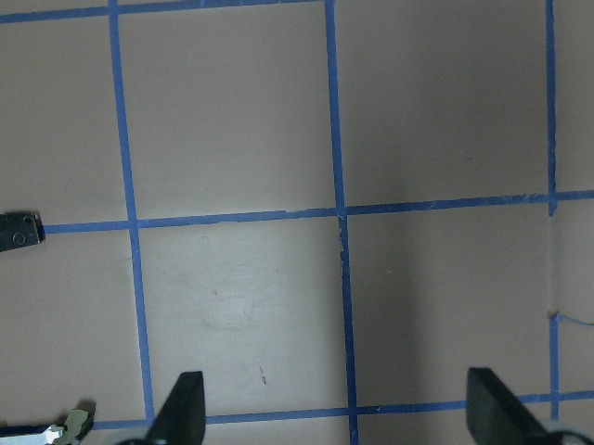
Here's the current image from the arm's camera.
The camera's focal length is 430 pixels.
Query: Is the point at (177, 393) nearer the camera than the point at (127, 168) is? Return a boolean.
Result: True
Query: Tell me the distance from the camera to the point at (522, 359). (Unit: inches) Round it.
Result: About 20 inches.
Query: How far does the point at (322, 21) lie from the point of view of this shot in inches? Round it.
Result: About 19 inches.
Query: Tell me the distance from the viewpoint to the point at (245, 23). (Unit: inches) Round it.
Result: About 19 inches.
